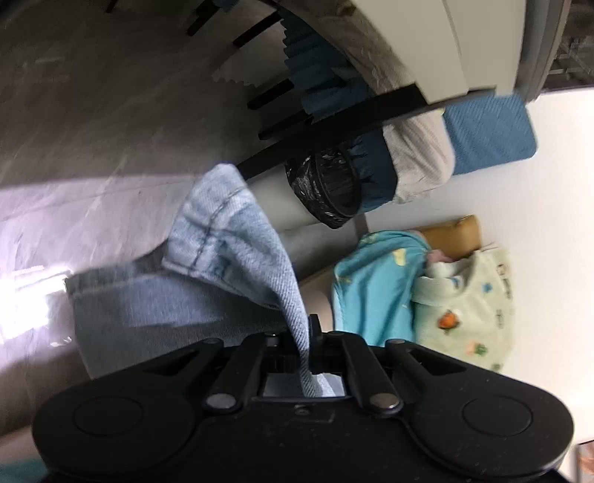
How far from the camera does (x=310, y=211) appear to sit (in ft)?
2.090

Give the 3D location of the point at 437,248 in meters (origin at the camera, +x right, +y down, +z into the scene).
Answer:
(0.464, -0.023, 0.885)

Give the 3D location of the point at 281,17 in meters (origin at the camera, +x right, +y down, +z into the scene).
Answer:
(-0.078, -0.802, 0.673)

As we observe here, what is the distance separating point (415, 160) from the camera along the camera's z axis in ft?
1.913

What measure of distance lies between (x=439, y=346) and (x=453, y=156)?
1.604 feet

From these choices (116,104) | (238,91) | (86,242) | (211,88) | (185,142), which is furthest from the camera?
(238,91)

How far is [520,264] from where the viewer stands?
2.776ft

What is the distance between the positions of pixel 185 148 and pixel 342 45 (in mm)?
469

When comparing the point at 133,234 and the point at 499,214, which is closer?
the point at 133,234

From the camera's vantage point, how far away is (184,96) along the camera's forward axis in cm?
62.1

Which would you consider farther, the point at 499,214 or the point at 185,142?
the point at 499,214

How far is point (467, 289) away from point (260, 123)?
31.10 inches

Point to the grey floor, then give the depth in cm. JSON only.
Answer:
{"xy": [93, 130], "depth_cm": 42.7}

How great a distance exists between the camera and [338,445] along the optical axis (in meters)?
0.046

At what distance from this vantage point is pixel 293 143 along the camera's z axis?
0.529 meters

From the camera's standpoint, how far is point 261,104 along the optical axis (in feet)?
2.641

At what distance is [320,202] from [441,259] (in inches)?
15.60

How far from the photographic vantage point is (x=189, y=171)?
0.627 metres

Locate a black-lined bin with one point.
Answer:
(327, 186)
